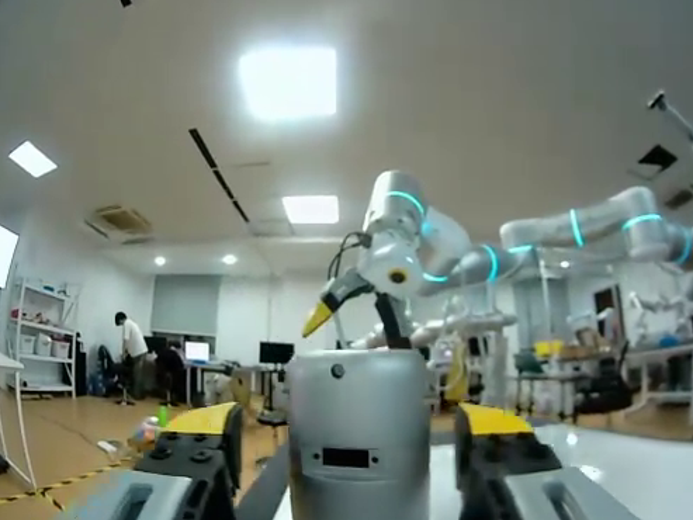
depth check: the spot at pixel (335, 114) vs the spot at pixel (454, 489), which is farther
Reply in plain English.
It's the spot at pixel (335, 114).
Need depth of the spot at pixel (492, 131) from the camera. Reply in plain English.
I'd say 2.13 meters.
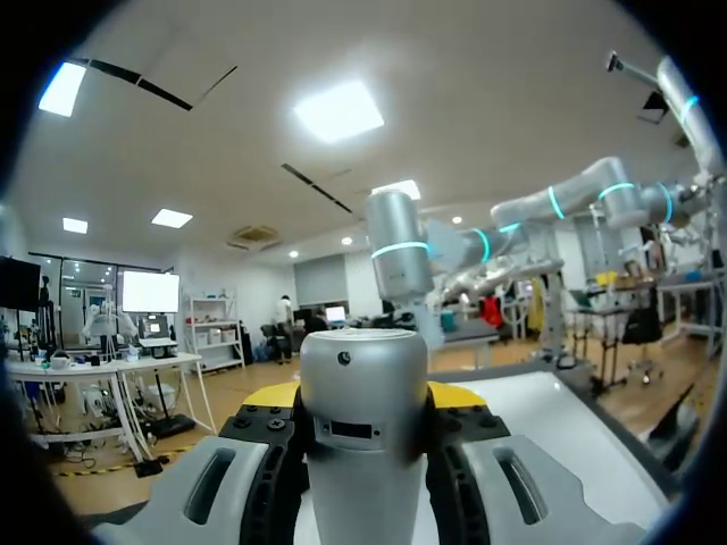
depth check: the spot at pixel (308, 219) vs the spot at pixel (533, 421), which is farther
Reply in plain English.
It's the spot at pixel (308, 219).
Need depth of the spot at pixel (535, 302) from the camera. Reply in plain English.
I'd say 3.59 meters.
